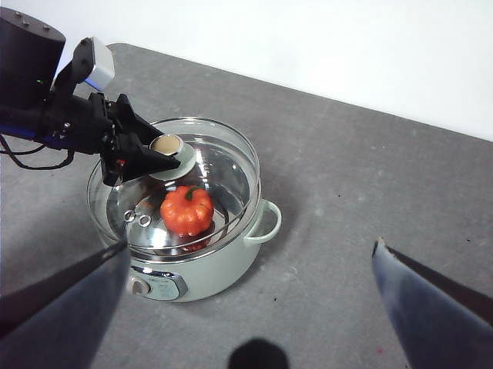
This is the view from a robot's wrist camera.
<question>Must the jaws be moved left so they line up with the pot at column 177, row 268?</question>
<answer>Yes.</answer>
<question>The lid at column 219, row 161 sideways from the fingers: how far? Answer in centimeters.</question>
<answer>Left: 5.2 centimeters.</answer>
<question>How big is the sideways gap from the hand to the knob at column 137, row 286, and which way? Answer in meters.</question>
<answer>Left: 0.148 meters.</answer>
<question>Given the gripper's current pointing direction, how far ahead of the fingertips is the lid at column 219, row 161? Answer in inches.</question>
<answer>~16.5 inches.</answer>
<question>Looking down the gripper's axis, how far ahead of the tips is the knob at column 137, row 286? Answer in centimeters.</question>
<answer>~25.7 centimeters.</answer>
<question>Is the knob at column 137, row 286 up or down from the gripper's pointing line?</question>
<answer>Down.</answer>
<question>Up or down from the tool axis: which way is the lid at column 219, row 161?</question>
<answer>Down.</answer>
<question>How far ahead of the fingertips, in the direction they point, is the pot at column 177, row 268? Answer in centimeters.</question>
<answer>~25.0 centimeters.</answer>
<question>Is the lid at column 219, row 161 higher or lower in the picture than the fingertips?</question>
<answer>Higher.</answer>
